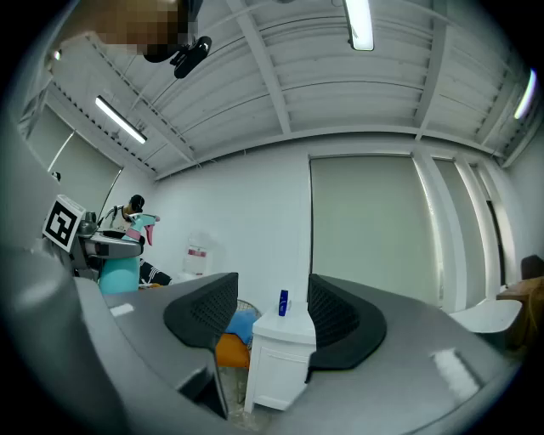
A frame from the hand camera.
> Which one is farther, camera-wise: the point at (182, 230) or the point at (161, 186)?
I think the point at (161, 186).
> If I'm looking through this camera, how far away is the point at (189, 216) (m)? Roughly is fine.
The depth is 1.8 meters.
> Along the viewing direction, how far away is the point at (246, 302) (m)? Roughly is fine.
I'd say 1.0 meters.
